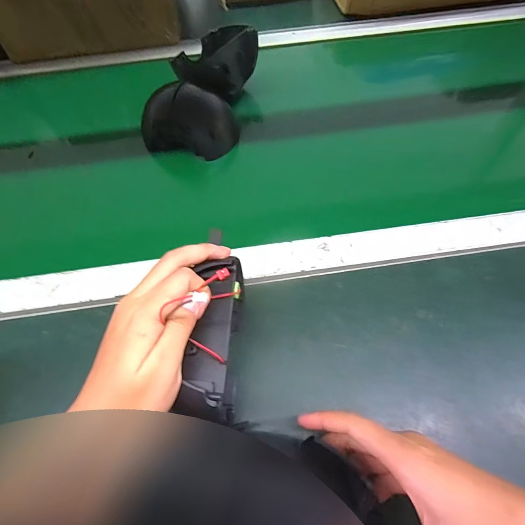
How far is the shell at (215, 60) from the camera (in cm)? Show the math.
Edge pixels: (170, 62), (256, 62)
Real size ≈ 13.0 cm
Apparent size = 256 − 170 = 86 px
Focal length ≈ 320 px
Depth = focal length × real size / apparent size = 320 × 13.0 / 86 = 48.4 cm
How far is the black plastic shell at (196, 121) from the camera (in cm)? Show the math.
Edge pixels: (140, 127), (239, 127)
Real size ≈ 13.2 cm
Apparent size = 239 − 140 = 99 px
Depth = focal length × real size / apparent size = 320 × 13.2 / 99 = 42.7 cm
